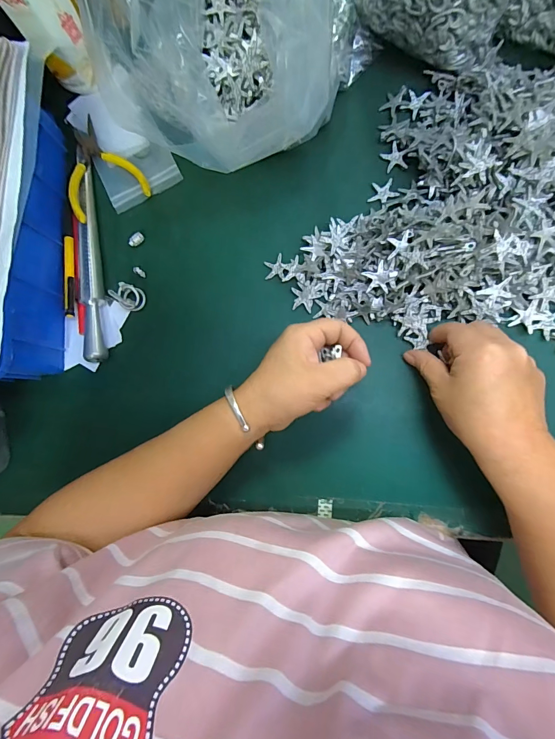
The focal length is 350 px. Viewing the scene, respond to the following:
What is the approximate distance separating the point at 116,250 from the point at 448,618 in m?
0.410

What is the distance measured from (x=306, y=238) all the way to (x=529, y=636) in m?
0.325

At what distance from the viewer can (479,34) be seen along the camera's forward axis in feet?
1.035

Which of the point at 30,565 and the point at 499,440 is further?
the point at 499,440

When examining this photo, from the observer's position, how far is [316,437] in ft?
1.076

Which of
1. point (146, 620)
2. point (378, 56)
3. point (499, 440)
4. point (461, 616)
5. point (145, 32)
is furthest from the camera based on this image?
point (378, 56)

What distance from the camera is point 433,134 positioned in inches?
12.84

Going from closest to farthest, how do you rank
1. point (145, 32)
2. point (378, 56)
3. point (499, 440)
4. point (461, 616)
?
point (461, 616), point (499, 440), point (145, 32), point (378, 56)

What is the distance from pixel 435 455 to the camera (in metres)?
0.316

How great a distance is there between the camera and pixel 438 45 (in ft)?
1.046

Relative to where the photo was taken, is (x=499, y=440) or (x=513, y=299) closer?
(x=499, y=440)

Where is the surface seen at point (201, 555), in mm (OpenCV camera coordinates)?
(-43, 106, 197)

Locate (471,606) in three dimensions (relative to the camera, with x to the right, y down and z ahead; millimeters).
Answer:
(103, 126, 185)

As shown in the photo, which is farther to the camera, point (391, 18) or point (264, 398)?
point (391, 18)

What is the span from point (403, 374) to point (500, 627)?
0.195 metres

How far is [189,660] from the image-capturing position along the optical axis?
150 mm

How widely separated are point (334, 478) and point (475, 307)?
7.83 inches

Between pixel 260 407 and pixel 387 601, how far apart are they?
0.452 ft

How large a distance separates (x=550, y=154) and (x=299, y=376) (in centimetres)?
27.0

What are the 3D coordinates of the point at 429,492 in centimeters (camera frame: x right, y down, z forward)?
(13.6, 11.1, 31.2)

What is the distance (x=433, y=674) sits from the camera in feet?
0.538

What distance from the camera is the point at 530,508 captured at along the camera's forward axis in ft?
0.776

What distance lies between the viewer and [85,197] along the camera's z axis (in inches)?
14.32
